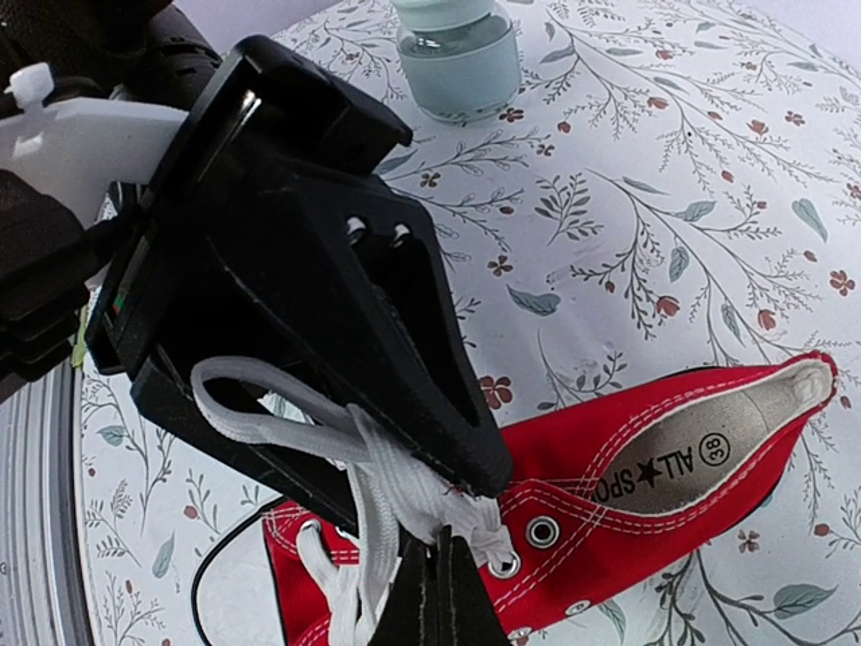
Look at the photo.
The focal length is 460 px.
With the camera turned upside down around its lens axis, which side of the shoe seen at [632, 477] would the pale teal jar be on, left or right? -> right
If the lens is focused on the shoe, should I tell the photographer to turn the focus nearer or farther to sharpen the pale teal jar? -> farther
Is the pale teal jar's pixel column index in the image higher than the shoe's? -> no
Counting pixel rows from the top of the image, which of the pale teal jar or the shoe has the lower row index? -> the pale teal jar
